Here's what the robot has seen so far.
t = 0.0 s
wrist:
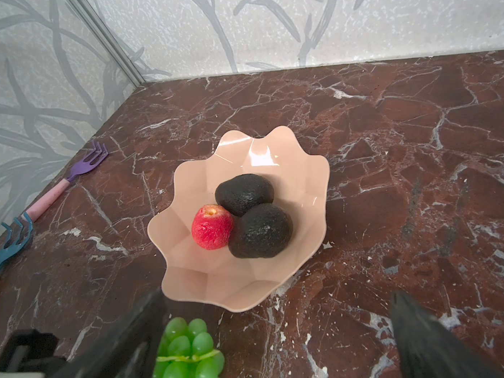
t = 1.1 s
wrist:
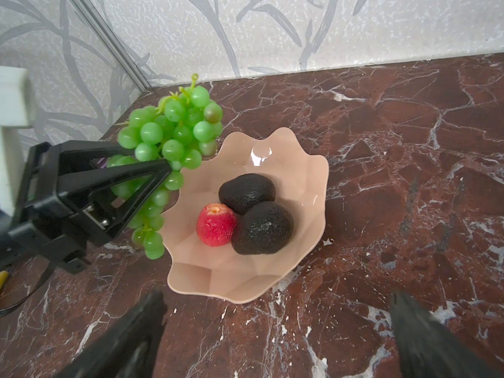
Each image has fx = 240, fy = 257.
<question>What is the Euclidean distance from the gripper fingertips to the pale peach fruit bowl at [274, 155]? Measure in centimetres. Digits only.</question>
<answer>31.5</answer>
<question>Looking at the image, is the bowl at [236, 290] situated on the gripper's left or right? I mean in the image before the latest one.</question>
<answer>left</answer>
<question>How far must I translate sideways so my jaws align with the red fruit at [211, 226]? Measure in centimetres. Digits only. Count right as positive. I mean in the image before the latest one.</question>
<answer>-7.7</answer>
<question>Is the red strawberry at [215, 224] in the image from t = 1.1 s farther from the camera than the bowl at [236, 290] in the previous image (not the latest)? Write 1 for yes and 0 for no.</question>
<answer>1</answer>
